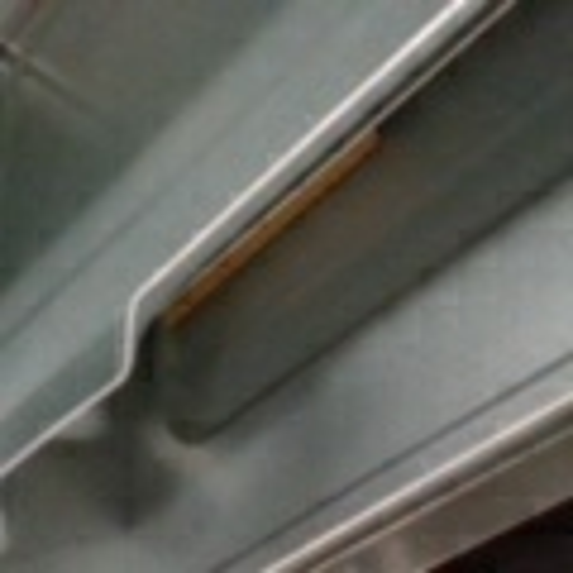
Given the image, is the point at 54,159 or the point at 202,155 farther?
the point at 54,159

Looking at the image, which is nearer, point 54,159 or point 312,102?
point 312,102

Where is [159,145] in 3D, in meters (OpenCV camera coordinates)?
(-0.030, -0.033, 0.146)

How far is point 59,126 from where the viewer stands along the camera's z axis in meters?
0.20

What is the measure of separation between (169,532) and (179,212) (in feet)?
0.32

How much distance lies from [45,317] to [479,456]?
3.57 inches

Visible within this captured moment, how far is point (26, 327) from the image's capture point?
154 mm

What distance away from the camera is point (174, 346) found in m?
0.22

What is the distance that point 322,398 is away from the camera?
0.17 metres

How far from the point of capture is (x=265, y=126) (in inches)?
4.69

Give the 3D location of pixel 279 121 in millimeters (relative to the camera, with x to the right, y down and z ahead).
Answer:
(-5, -30, 116)

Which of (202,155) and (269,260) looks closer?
(202,155)

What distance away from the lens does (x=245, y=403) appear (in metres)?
0.19

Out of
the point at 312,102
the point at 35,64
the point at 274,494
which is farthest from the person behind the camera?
the point at 35,64

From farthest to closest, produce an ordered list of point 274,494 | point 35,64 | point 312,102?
point 35,64, point 274,494, point 312,102

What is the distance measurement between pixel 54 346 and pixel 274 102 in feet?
0.21

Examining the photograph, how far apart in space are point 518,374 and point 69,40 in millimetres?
172

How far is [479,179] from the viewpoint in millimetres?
165

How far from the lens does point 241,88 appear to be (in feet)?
0.43

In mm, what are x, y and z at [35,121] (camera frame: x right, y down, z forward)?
(-80, -55, 214)

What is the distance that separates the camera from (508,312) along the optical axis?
14.4 cm

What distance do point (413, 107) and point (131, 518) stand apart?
0.13 metres

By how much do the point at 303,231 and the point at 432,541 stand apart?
0.10 meters
